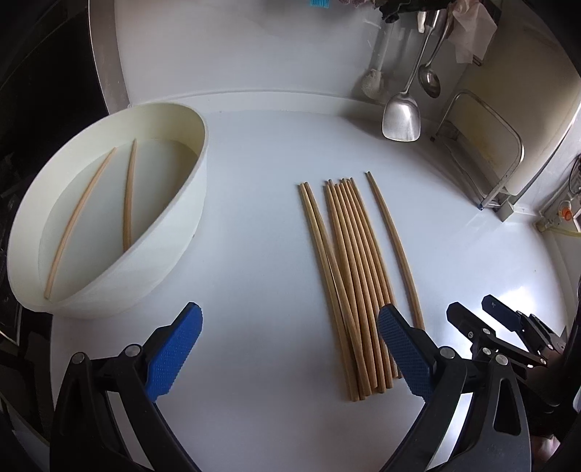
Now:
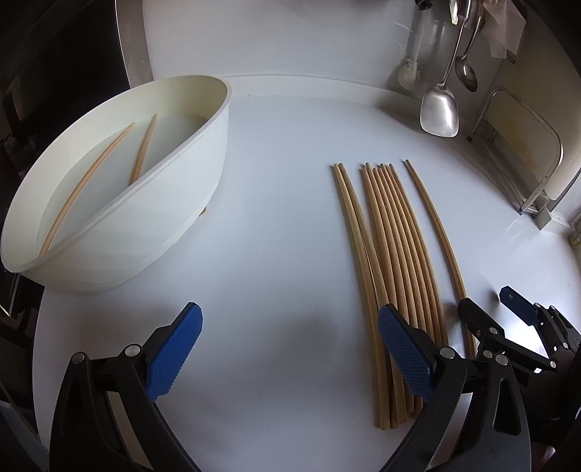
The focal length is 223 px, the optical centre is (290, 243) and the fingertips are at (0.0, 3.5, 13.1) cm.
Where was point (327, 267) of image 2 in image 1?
[298, 279]
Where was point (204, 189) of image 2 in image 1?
[194, 220]
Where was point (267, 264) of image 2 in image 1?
[249, 280]
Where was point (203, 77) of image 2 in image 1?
[178, 106]
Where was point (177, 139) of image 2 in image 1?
[160, 165]
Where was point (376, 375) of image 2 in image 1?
[343, 361]
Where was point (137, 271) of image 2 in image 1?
[142, 296]
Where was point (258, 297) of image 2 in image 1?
[243, 309]
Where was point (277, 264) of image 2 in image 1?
[257, 280]
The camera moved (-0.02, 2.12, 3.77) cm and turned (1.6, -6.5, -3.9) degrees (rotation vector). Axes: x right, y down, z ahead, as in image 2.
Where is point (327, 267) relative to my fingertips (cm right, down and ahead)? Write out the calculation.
Match in image 1: (298, 279)
Lens distortion: small
Corrected for the turn = (298, 279) rotated by (-1.6, 6.5, 3.9) degrees = (321, 287)
Parallax in y = 287 - 267 = 20 px
Pixels from centre = 287 - 243 = 44 px
Depth = (focal length · move down - pixels from centre · move ahead) / parallax = (223 · 2.12 - 44 · 3.77) / 20 = (472.76 - 165.88) / 20 = 306.88 / 20 = 15.3 cm
Right of the camera = (x - centre x) · depth / focal length = (327 - 290) · 15.3 / 223 = 2.5 cm
Down from the camera = (y - centre y) · depth / focal length = (267 - 243) · 15.3 / 223 = 1.6 cm
Offset = (right, down, depth) - fingertips = (2.5, 1.6, 15.3) - (0.0, 3.5, 13.1) = (2.5, -1.9, 2.2) cm
Between the fingers? no
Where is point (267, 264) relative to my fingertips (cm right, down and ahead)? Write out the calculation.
Match in image 1: (249, 280)
Lens distortion: small
Corrected for the turn = (249, 280) rotated by (-1.6, 6.5, 3.9) degrees = (272, 284)
Parallax in y = 284 - 264 = 20 px
Pixels from centre = 284 - 243 = 41 px
Depth = (focal length · move down - pixels from centre · move ahead) / parallax = (223 · 2.12 - 41 · 3.77) / 20 = (472.76 - 154.57) / 20 = 318.19 / 20 = 15.9 cm
Right of the camera = (x - centre x) · depth / focal length = (267 - 290) · 15.9 / 223 = -1.6 cm
Down from the camera = (y - centre y) · depth / focal length = (264 - 243) · 15.9 / 223 = 1.5 cm
Offset = (right, down, depth) - fingertips = (-1.6, 1.5, 15.9) - (0.0, 3.5, 13.1) = (-1.6, -2.0, 2.8) cm
Between the fingers? no
